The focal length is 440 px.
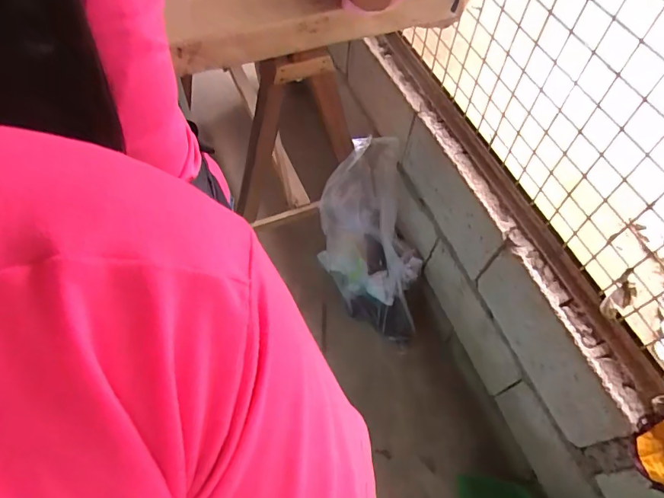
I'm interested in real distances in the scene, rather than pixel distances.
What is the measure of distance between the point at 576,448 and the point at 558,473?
96 mm

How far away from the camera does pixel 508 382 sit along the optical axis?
105.3 centimetres

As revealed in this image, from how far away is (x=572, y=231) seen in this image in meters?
0.831

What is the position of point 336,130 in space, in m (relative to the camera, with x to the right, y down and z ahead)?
(0.010, -0.288, 1.072)

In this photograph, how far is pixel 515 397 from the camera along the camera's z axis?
3.422 feet

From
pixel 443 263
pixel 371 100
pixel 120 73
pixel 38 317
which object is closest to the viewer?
pixel 38 317

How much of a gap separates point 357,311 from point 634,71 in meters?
0.937

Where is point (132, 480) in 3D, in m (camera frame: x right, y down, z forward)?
(-0.065, 0.075, 0.144)

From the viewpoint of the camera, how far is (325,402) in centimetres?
21.1

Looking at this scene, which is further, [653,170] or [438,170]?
[438,170]

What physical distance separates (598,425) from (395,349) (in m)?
0.579

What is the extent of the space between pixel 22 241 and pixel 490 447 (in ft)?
4.333

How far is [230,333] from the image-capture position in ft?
0.510

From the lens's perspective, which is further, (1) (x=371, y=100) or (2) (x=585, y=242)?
(1) (x=371, y=100)

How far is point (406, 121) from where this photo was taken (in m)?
1.183

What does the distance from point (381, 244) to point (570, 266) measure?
22.32 inches

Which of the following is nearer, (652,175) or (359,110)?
(652,175)

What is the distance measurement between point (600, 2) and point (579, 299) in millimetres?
506

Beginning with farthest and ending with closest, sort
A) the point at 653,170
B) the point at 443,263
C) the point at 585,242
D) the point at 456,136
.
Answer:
the point at 443,263
the point at 456,136
the point at 585,242
the point at 653,170

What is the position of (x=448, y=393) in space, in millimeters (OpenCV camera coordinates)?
(340, 420, 1284)

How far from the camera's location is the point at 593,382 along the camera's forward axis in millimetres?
793

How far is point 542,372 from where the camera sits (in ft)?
3.004

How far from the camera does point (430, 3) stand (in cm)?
80.1
